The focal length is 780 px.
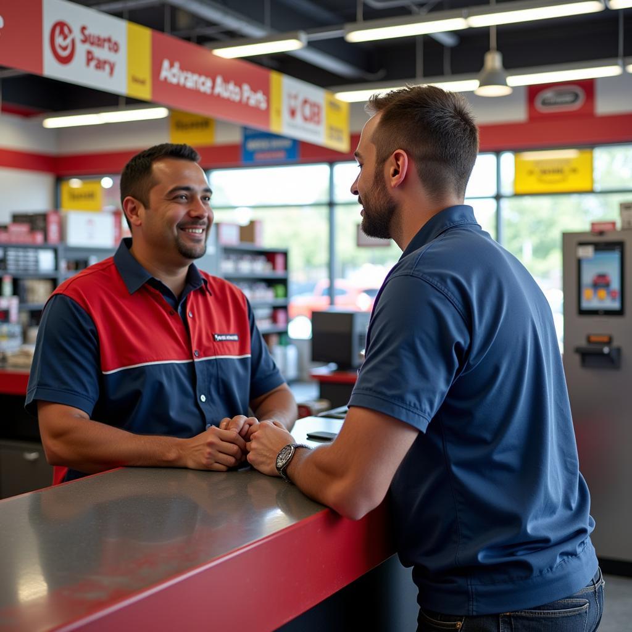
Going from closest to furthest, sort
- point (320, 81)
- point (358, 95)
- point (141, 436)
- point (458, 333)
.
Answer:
point (458, 333) → point (141, 436) → point (358, 95) → point (320, 81)

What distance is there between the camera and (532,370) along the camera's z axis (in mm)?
1403

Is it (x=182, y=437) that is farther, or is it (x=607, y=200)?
(x=607, y=200)

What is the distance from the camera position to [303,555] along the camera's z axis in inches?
53.2

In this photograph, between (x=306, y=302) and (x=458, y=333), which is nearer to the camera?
(x=458, y=333)

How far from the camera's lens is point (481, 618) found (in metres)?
1.36

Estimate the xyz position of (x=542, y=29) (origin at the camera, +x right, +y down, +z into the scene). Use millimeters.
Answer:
(2911, -3682, 10000)

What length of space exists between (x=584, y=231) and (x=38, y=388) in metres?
3.55

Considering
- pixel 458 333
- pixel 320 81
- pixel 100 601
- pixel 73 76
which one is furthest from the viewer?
pixel 320 81

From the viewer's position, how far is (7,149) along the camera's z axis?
13055 mm

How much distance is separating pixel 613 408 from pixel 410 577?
297 cm

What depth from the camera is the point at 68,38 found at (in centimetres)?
505

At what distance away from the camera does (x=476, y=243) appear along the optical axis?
141 cm

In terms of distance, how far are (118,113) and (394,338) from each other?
9.30 metres

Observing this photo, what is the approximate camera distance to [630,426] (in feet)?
14.9

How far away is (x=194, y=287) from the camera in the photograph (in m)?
2.38

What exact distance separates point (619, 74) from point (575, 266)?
5488 mm

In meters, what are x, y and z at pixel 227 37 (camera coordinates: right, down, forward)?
(-1.17, -3.67, 10.24)

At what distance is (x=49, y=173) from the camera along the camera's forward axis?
14.2 meters

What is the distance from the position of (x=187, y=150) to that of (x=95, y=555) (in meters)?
1.58

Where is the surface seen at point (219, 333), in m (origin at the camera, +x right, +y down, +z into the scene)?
(-0.30, 0.05, 2.39)

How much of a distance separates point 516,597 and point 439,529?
0.56 ft

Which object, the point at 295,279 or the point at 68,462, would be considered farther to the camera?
the point at 295,279
